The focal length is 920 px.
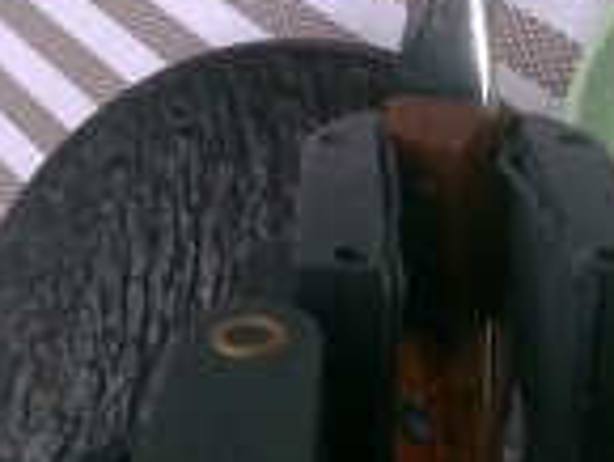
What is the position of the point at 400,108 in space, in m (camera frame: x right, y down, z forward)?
(0.011, -0.015, 0.107)

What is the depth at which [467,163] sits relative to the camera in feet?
0.310

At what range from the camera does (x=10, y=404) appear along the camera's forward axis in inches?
9.46

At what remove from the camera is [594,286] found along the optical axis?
0.075 metres

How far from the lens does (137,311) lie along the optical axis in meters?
0.225

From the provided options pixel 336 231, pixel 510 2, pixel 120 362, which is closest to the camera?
pixel 336 231

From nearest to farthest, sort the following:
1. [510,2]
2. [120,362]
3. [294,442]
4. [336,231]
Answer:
[294,442] < [336,231] < [510,2] < [120,362]

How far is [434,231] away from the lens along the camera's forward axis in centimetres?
9.6

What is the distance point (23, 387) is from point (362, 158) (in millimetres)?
169

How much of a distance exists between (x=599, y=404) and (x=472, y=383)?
0.071 feet

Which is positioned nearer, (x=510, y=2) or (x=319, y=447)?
(x=319, y=447)

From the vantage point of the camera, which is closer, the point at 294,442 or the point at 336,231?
the point at 294,442

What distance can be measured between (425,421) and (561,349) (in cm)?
2.4

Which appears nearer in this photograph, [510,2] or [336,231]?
[336,231]

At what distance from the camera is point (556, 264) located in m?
0.082

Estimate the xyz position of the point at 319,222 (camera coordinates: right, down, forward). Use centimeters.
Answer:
(0.1, -0.1, 8.4)

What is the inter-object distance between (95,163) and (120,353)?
0.153 ft

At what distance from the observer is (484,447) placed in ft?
0.330

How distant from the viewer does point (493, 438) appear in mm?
101

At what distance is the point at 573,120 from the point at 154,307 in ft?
0.361

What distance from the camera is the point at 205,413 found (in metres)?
0.064

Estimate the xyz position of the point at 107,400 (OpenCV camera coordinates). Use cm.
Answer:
(-4.8, 4.0, 22.9)
